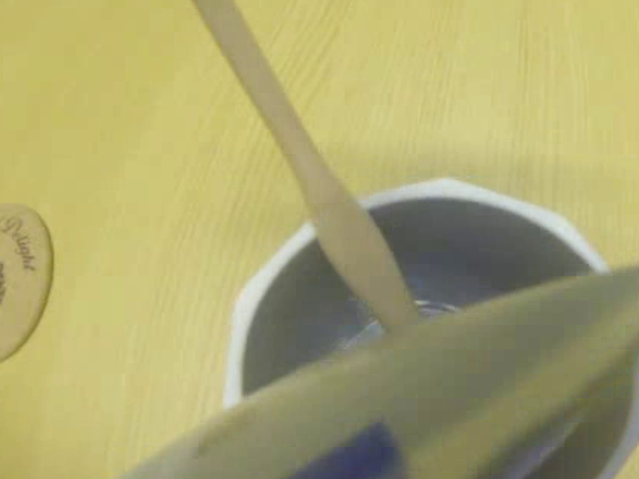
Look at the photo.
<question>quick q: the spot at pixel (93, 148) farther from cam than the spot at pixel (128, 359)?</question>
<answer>yes</answer>
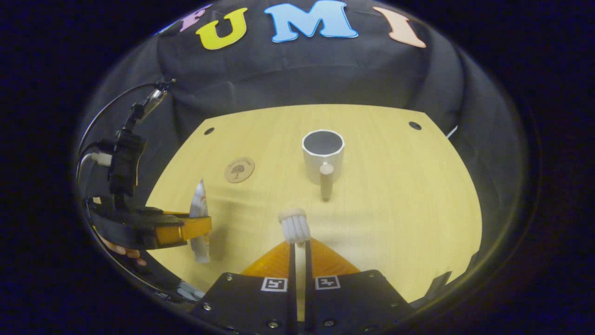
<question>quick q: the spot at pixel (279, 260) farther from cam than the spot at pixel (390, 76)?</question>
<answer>no</answer>
